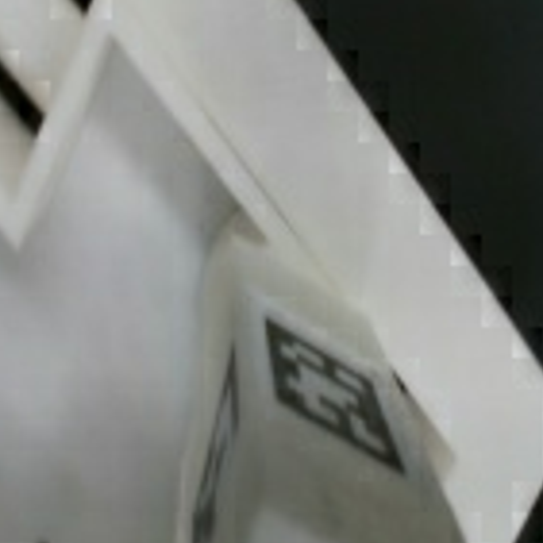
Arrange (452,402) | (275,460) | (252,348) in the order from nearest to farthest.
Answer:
1. (275,460)
2. (252,348)
3. (452,402)

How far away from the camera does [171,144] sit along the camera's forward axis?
149 millimetres

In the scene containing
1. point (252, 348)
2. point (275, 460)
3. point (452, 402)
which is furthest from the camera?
point (452, 402)

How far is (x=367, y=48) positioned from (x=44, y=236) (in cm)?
8.4

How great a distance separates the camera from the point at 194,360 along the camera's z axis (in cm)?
15.7

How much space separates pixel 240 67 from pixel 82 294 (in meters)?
0.06

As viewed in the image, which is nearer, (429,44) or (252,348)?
(252,348)

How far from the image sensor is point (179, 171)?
0.15 meters

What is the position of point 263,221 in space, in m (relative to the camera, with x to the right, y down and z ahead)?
(-0.002, -0.006, 0.127)

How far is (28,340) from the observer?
6.00 inches

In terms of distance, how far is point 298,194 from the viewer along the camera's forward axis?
0.13 metres

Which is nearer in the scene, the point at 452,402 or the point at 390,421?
the point at 390,421

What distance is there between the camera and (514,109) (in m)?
0.16

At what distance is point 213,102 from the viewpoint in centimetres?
12.1

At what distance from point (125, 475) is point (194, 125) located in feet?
0.21

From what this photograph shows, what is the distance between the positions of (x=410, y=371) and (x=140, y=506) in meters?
0.07

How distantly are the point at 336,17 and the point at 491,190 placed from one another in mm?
49

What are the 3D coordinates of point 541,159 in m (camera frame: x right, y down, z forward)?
(0.071, -0.017, 0.161)

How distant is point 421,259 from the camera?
0.431 feet

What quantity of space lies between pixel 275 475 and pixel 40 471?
0.356 feet

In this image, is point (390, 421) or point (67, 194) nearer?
point (390, 421)

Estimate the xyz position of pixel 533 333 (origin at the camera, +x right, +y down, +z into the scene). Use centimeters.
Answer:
(7.3, 1.0, 16.9)

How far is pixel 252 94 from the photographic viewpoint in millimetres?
122
